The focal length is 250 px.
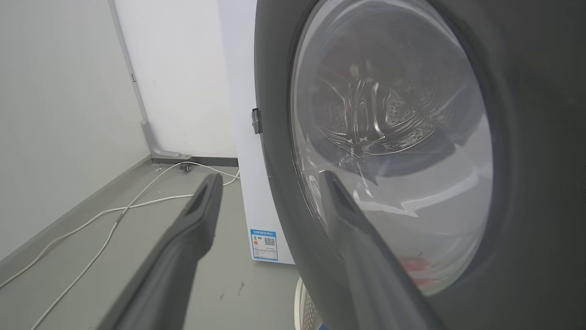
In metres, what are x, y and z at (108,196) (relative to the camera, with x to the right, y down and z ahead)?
(-0.781, 0.134, 0.988)

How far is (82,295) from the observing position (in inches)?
24.68

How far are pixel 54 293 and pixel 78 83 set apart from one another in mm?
693

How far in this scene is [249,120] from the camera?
1.555 feet

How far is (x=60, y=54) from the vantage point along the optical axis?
747 mm

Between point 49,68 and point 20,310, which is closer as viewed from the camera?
point 20,310

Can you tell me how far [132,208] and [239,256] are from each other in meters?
0.543

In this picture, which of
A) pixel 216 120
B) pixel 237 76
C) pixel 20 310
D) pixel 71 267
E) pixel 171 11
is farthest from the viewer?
pixel 216 120

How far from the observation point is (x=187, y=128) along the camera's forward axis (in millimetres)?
1175

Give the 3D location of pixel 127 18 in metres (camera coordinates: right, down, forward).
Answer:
(-0.685, -0.609, 0.955)

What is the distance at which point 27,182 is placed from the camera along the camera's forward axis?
683 mm

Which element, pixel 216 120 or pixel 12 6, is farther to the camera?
pixel 216 120

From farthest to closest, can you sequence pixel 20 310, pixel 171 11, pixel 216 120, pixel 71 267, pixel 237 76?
pixel 216 120, pixel 171 11, pixel 71 267, pixel 20 310, pixel 237 76

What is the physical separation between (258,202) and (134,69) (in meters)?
0.953

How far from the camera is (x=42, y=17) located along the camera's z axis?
2.228 feet

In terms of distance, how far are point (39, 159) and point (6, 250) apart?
0.924 ft

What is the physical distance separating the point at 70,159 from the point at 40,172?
0.107m

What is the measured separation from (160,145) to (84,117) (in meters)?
0.398

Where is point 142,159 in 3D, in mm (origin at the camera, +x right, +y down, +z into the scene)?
(-749, -25, 1179)

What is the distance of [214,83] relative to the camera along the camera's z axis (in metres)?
1.044

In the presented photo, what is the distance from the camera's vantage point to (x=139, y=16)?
3.097 feet

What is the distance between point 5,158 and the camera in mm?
619

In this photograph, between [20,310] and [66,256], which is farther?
[66,256]
